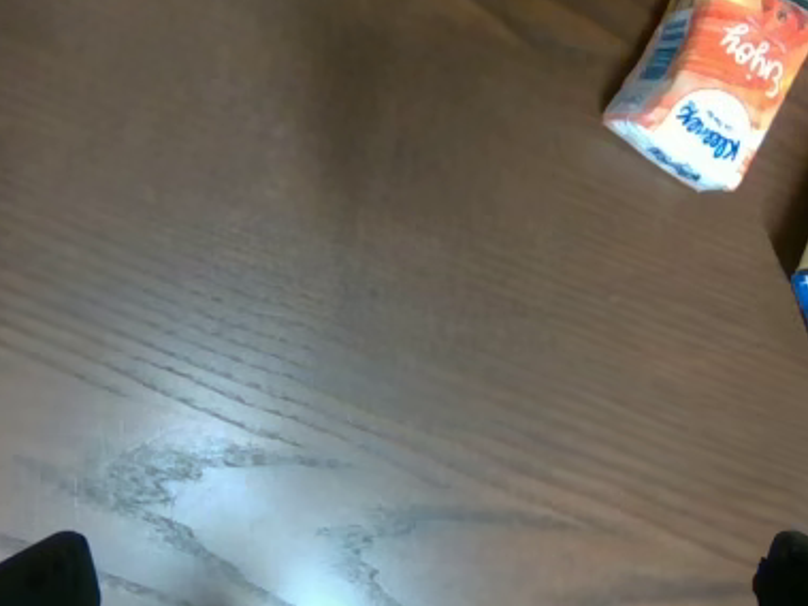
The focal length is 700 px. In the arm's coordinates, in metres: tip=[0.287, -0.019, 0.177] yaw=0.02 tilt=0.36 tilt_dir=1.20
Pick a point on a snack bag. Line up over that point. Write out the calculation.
Snack bag: at (693, 109)
Where the gripper would land: (351, 357)
Offset right in the picture ≈ 0.121 m
Offset up in the picture ≈ 0.095 m
Picture right, in the arm's axes = (cos(yaw), sin(yaw)) = (cos(0.02), sin(0.02)) = (1.000, 0.020)
Picture up, in the arm's axes = (-sin(yaw), cos(yaw)) = (-0.020, 1.000)
Move = offset right × picture right + offset up × picture up = 0.121 × (1.000, 0.020) + 0.095 × (-0.020, 1.000) = (0.119, 0.097) m
New position = tip + move = (0.287, -0.019) + (0.119, 0.097) = (0.406, 0.078) m
Distance to move = √(0.119² + 0.097²) = 0.154 m
Lined up already (within 0.02 m)? 0.154 ≥ 0.02, so no
